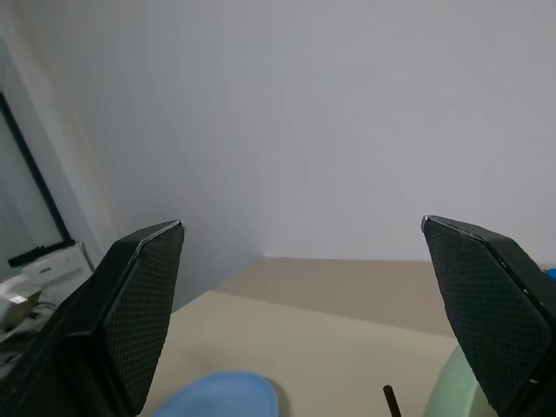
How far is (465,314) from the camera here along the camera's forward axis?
0.081m

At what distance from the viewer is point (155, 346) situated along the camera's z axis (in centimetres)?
7.6

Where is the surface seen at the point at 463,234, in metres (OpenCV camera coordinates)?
(0.046, 0.006, 0.082)

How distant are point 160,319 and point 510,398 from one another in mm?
75

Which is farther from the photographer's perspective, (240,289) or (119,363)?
(240,289)

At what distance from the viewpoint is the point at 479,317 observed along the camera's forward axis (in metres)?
0.075

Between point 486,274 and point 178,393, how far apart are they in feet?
1.642

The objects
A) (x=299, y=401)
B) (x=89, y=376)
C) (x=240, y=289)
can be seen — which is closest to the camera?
(x=89, y=376)

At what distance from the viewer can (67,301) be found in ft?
0.203

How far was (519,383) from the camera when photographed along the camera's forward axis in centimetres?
6.4

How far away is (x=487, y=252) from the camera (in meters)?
0.072

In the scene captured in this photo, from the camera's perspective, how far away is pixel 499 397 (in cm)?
7.0

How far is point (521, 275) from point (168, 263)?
0.078 m

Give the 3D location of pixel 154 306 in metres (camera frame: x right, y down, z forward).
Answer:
(-0.027, 0.022, 0.076)

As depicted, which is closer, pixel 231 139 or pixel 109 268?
pixel 109 268

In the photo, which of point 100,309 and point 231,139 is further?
point 231,139

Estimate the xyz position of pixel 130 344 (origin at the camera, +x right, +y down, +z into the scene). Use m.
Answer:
(-0.028, 0.026, 0.065)

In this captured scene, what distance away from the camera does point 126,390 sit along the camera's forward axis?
6.4 cm

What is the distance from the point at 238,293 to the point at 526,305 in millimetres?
790

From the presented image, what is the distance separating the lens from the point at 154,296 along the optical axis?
0.250 ft

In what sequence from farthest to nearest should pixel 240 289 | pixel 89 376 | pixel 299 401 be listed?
pixel 240 289 → pixel 299 401 → pixel 89 376
